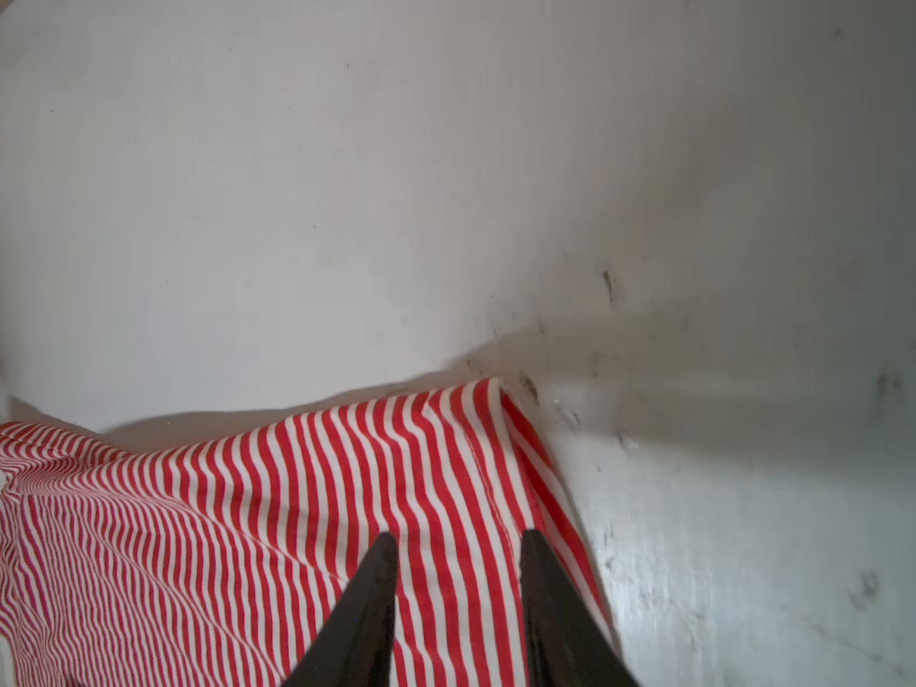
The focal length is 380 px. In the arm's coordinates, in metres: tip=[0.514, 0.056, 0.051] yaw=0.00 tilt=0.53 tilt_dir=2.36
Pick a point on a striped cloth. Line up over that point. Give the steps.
Striped cloth: at (174, 564)
Spot straight below the gripper: (489, 497)
Offset right in the image: about -0.178 m
Offset up in the image: about -0.075 m
Image right, in the arm's axes = (cos(yaw), sin(yaw)) = (cos(0.00), sin(0.00)) = (1.000, 0.000)
Image up, in the arm's axes = (-sin(yaw), cos(yaw)) = (0.000, 1.000)
Move = offset right * image right + offset up * image up = -0.178 * (1.000, 0.000) + (-0.075) * (0.000, 1.000) = (-0.178, -0.075) m
Goal = tip + move = (0.514, 0.056) + (-0.178, -0.075) = (0.336, -0.019) m
Distance to move = sqrt((-0.178)^2 + (-0.075)^2) = 0.193 m
Lined up before the move (within 0.02 m)? 0.193 >= 0.02, so no
